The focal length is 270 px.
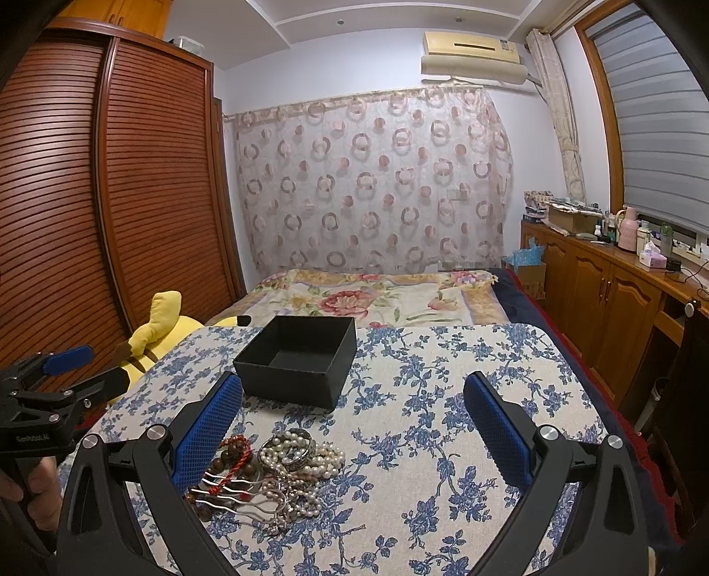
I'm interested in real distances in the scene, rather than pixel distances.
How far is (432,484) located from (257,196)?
7.938 ft

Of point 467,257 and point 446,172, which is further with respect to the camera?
point 467,257

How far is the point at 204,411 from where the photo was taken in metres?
0.079

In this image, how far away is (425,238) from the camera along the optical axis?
211.8cm

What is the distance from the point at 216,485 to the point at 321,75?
256.8 centimetres

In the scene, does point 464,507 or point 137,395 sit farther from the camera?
point 137,395

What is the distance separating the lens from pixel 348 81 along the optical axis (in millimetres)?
1717

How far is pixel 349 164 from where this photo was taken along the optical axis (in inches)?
78.07

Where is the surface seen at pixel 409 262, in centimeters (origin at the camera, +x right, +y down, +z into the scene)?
(46.8, -29.8, 221.8)

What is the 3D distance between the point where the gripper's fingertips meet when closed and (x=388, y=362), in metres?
0.256

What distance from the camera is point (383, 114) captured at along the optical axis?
1783 millimetres

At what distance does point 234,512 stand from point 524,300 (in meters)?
1.273

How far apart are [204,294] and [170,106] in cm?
95.0

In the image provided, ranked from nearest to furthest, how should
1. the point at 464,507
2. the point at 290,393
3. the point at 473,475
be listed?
the point at 464,507 → the point at 473,475 → the point at 290,393

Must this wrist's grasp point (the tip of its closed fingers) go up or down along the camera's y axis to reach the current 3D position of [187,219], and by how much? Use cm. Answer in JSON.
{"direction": "up", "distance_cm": 40.3}

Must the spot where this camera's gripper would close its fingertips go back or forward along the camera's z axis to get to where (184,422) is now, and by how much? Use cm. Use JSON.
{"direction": "back", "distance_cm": 5.8}

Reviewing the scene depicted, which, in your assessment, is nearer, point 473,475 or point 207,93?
point 473,475

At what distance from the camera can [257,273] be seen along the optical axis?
2.449 metres

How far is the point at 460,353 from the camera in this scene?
0.368 metres

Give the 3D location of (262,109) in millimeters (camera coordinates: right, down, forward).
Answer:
(-785, -1647, 1857)

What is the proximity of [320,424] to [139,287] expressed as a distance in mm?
930

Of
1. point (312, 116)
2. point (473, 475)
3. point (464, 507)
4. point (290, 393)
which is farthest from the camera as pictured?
point (312, 116)

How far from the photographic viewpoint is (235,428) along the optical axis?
0.913 ft

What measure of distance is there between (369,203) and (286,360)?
6.235 feet

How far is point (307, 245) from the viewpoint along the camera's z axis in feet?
7.498

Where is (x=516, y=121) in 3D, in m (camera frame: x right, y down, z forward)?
(1.335, -1.457, 1.584)

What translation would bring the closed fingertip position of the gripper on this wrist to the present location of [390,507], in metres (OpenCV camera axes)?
(0.031, 0.140, 0.051)
